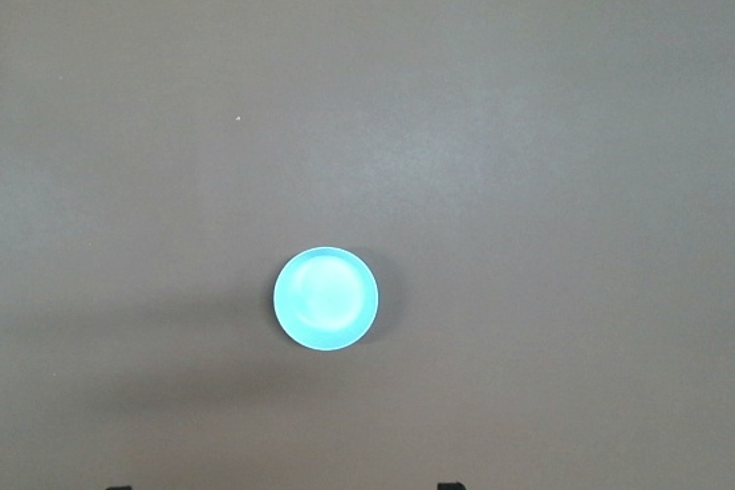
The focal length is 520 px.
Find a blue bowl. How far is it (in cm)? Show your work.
Location: (327, 294)
Endpoints: (273, 298), (377, 298)
Apparent span = 377 - 273 = 104 px
Actual span ≈ 12.2 cm
Distance from the camera = focal length · actual span / apparent span = 520 · 12.2 / 104 = 61.0 cm
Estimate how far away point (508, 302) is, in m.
0.62
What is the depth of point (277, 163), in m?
0.60
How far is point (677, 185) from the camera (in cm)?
59.3
